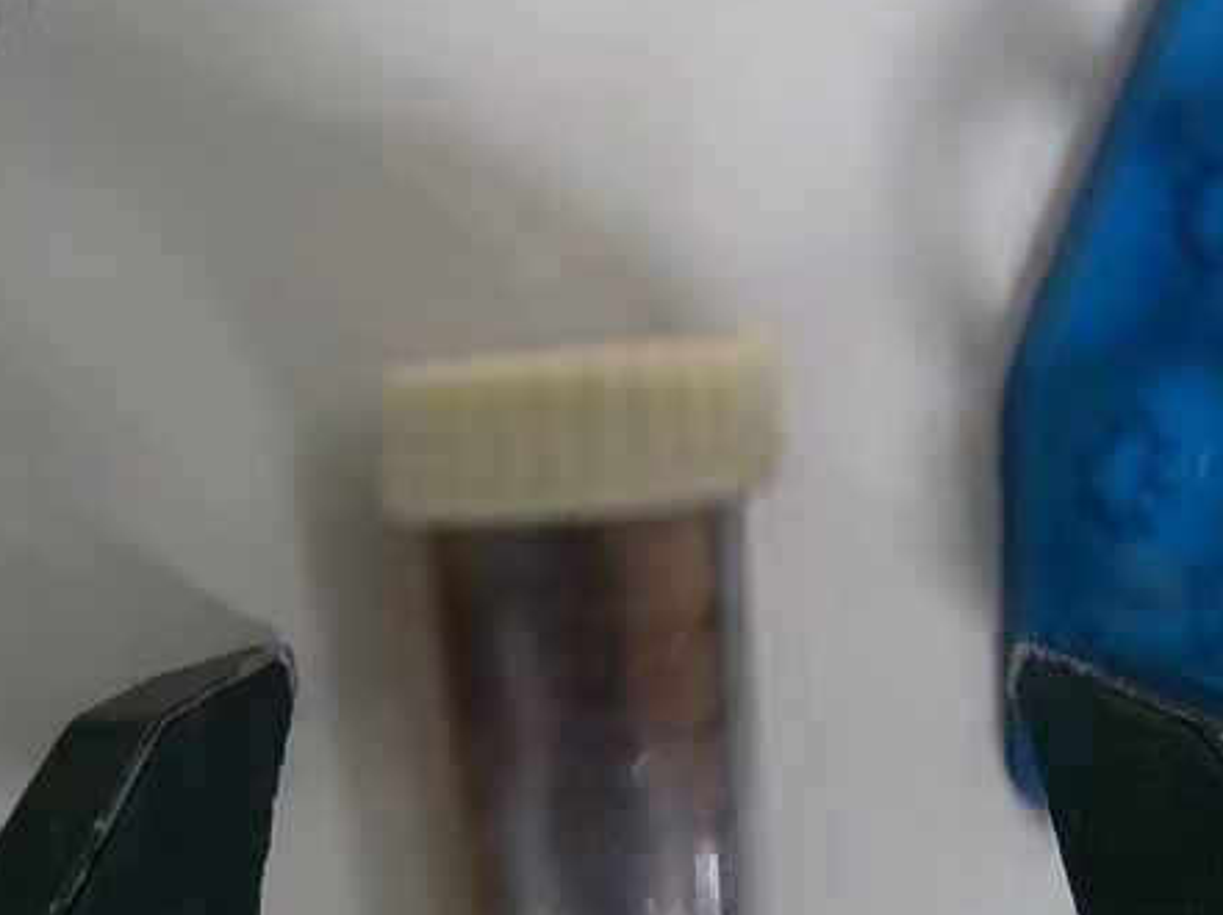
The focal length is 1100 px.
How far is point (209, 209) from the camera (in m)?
0.094
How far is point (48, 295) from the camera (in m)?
0.091
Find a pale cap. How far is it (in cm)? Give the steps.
Location: (578, 425)
Edges: (572, 348), (586, 522)
Apparent span = √((586 - 572)² + (522 - 348)²) = 175 px
Real span ≈ 1.5 cm
Distance = focal length × real span / apparent span = 1100 × 1.5 / 175 = 9.4 cm
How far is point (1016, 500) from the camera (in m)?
0.129
